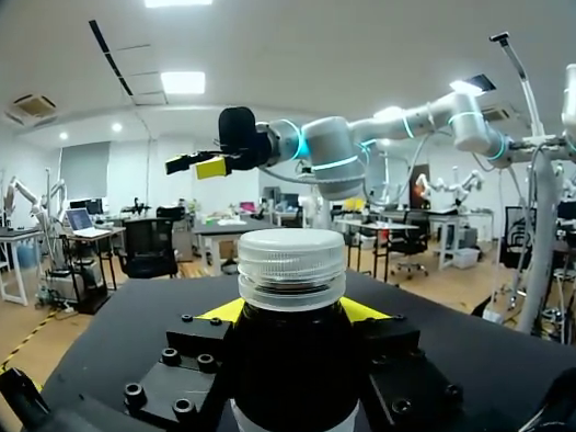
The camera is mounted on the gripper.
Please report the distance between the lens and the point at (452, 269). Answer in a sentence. Along the camera's viewing axis, the point at (452, 269) is 9.4 feet out.
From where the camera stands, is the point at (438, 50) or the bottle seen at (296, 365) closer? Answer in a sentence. Measured from the camera, the closer of the point at (438, 50) and the bottle seen at (296, 365) is the bottle seen at (296, 365).
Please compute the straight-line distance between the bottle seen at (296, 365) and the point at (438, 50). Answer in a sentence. Measured in 3D, the distance from the bottle seen at (296, 365) to the point at (438, 50) is 8.5 feet.
